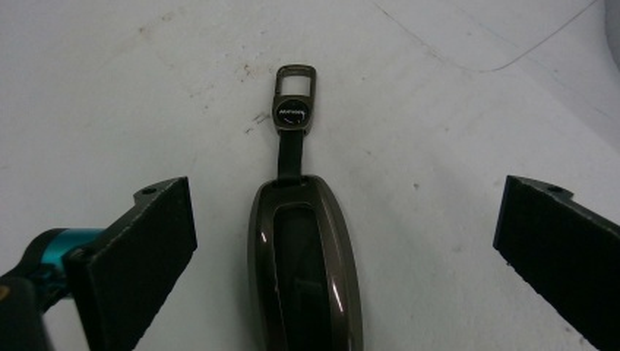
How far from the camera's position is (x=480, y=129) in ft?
0.51

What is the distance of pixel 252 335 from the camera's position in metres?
0.12

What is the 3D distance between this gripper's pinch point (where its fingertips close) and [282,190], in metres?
0.03

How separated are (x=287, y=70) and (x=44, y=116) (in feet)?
0.42

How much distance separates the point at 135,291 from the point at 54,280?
0.048 ft

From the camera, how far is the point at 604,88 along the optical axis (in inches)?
6.40

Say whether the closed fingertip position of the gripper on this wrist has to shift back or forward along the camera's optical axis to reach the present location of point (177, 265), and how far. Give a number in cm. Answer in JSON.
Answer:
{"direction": "back", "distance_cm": 2.9}

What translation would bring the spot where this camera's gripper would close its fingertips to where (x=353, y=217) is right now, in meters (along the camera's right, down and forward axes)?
(0.011, 0.010, 0.028)

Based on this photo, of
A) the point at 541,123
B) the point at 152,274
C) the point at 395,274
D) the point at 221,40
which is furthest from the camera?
the point at 221,40

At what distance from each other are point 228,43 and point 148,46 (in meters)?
0.05

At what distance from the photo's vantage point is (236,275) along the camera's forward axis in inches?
5.22

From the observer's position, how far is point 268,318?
110 millimetres

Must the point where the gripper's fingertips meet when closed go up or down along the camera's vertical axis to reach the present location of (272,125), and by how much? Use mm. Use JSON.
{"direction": "up", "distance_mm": 34}

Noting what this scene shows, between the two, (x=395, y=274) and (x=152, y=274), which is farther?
(x=395, y=274)

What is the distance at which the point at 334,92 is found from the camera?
16.5cm

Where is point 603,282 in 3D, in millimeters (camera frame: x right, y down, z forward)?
(59, 21, 63)

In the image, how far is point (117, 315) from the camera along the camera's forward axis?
0.06 metres

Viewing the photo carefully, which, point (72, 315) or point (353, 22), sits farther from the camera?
point (353, 22)

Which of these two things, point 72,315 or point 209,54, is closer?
point 72,315

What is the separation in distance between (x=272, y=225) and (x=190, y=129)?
72 mm

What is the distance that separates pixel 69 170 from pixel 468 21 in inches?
8.95

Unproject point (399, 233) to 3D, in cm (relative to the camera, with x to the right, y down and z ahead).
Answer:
(4.0, 2.5, 13.7)

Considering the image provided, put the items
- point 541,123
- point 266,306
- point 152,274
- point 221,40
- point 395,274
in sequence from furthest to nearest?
point 221,40 > point 541,123 > point 395,274 > point 266,306 > point 152,274

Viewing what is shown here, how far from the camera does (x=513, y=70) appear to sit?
0.552 ft

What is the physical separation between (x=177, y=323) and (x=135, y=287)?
0.236ft

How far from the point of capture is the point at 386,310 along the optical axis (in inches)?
4.97

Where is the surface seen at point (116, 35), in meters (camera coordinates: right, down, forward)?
(-0.113, -0.082, 0.184)
